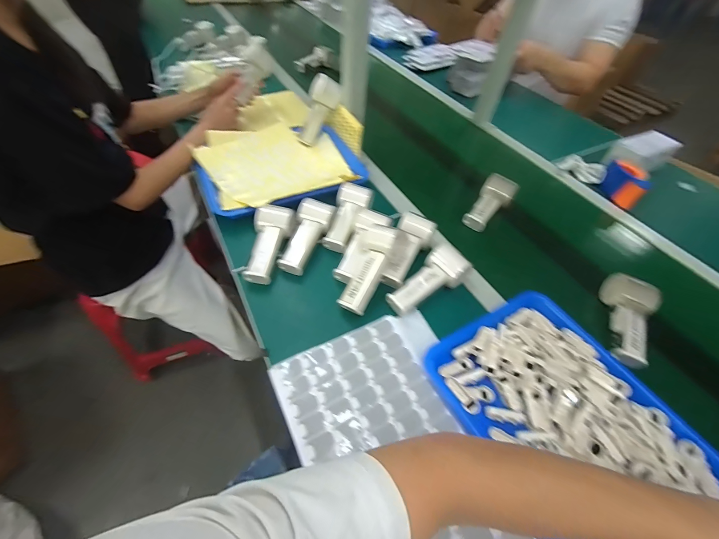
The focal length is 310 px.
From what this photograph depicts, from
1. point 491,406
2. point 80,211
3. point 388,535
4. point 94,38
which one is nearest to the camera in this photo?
point 388,535

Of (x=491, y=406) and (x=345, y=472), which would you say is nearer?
(x=345, y=472)

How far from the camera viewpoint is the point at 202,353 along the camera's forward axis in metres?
1.162

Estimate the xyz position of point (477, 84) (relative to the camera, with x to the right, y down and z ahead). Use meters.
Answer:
(0.384, -0.602, 1.002)

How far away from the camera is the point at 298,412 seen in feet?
1.303

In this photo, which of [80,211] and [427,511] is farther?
[80,211]

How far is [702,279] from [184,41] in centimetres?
163.6

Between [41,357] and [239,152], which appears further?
[41,357]

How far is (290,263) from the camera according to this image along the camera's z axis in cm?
53.2

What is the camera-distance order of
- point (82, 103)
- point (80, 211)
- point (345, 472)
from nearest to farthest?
1. point (345, 472)
2. point (82, 103)
3. point (80, 211)

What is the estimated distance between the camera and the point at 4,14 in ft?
1.571

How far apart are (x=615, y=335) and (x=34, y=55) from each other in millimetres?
1101

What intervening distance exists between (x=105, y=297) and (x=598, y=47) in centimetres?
167.9

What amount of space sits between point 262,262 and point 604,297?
0.590m

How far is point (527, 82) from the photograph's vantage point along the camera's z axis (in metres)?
1.263

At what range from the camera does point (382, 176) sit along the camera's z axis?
751mm

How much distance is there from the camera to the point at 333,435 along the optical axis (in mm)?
384

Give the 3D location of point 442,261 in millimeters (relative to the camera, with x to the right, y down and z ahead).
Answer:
(140, -13, 518)

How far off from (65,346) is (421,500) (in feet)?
5.299

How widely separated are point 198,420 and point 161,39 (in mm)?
1512

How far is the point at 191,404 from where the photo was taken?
1.159 m

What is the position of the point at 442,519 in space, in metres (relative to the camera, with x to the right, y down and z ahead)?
(0.057, 0.170, 0.210)

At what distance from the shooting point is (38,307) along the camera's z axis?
115.2cm
